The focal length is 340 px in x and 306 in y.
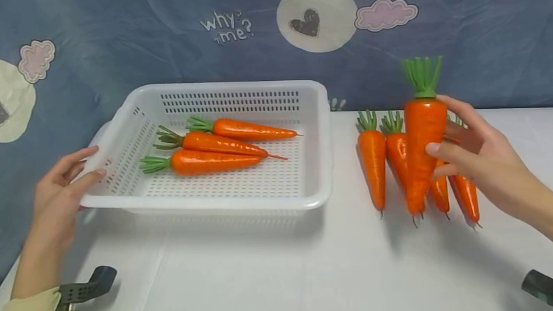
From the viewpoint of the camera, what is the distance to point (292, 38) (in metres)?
0.538

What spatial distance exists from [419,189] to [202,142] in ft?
1.156

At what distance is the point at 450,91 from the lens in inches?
24.16

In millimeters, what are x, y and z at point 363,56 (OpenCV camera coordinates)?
(150, -188, 560)

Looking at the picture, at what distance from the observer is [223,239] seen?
1.674 feet

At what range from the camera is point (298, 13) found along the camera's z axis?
1.627 feet

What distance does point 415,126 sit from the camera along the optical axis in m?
0.373

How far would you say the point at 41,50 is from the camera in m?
0.526

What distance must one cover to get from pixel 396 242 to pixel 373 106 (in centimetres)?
30.2

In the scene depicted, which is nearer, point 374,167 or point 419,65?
point 419,65

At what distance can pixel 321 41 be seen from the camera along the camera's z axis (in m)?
0.535

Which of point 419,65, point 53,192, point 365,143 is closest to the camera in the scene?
point 419,65

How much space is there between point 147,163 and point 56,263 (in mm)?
201

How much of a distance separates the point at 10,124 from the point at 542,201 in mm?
655

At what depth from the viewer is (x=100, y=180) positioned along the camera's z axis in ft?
1.600

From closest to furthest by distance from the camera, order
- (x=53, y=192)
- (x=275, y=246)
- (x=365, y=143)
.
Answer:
1. (x=53, y=192)
2. (x=275, y=246)
3. (x=365, y=143)

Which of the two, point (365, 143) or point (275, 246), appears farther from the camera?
point (365, 143)

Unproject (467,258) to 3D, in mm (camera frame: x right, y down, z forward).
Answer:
(253, 150, 466)

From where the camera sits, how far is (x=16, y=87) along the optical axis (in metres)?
0.482

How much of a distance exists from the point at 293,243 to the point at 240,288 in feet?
0.314

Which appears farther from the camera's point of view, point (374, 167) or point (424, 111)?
point (374, 167)

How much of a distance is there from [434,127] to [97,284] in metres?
0.438

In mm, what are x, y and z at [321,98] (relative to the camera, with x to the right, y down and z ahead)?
(73, -103, 541)
